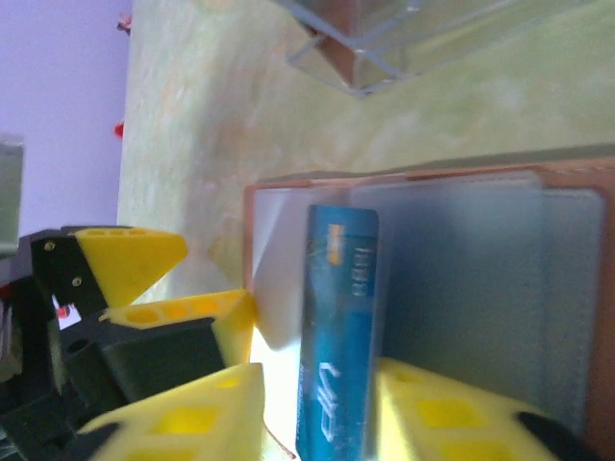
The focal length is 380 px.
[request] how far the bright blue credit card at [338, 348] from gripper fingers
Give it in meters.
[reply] Roughly 0.011 m.
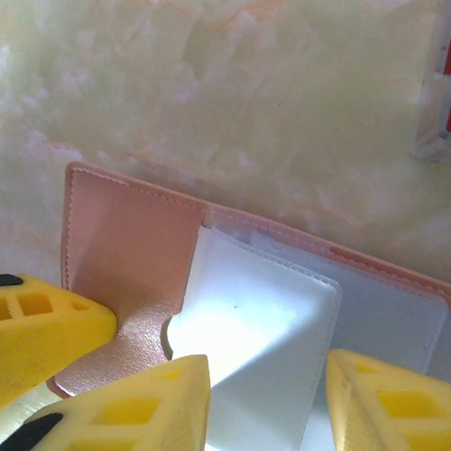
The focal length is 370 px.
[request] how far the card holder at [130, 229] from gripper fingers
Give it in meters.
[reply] Roughly 0.081 m.
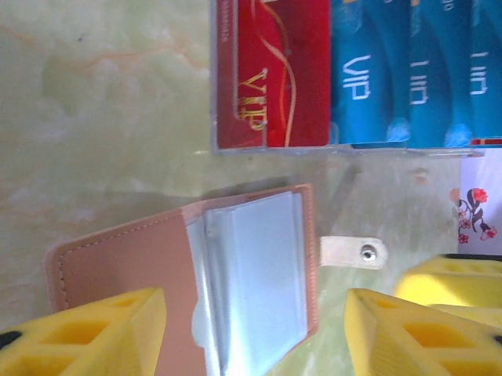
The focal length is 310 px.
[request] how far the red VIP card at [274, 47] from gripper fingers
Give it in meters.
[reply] Roughly 0.106 m.
